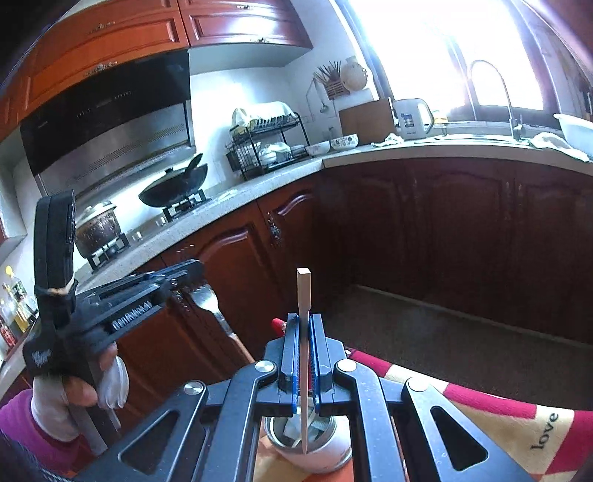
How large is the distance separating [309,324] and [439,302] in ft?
3.525

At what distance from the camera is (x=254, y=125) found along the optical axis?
1.076 metres

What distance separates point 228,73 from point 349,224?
4.260 feet

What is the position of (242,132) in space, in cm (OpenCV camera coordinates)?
(-31.2, -72.7, 109.5)

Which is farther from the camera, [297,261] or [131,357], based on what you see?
[297,261]

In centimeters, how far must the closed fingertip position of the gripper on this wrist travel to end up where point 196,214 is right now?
65.2

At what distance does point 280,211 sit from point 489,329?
1076 millimetres

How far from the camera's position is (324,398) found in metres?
0.067

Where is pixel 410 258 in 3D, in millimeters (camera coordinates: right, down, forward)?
(499, -24, 935)

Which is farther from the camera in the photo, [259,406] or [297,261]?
[297,261]

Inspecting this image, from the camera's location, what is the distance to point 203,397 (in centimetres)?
6.2

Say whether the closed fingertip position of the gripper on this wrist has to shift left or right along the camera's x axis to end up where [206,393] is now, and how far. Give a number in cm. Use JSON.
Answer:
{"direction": "left", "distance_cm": 3.3}

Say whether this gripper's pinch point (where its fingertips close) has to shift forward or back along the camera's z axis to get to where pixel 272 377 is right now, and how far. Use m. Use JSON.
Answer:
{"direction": "back", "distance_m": 0.053}

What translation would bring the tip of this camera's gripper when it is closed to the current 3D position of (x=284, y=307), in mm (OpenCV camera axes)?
(-64, 159, 869)

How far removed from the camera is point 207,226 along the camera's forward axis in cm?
70.6

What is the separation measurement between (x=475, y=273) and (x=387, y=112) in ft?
3.280

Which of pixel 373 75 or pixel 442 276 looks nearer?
pixel 442 276

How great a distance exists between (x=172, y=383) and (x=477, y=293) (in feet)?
4.192

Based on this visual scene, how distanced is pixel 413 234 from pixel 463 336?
51.7cm

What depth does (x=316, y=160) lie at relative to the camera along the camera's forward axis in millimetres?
999

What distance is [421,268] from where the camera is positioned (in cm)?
91.7

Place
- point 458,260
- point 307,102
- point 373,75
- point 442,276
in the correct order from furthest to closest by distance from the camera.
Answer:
point 307,102, point 373,75, point 442,276, point 458,260

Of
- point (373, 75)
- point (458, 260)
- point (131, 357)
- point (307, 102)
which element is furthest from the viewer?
point (307, 102)

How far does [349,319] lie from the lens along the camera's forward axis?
1.144 metres

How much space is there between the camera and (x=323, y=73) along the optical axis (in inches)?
44.59

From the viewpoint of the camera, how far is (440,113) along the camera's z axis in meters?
0.870

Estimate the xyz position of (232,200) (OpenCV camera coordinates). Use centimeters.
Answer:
(-22.4, -21.2, 73.3)
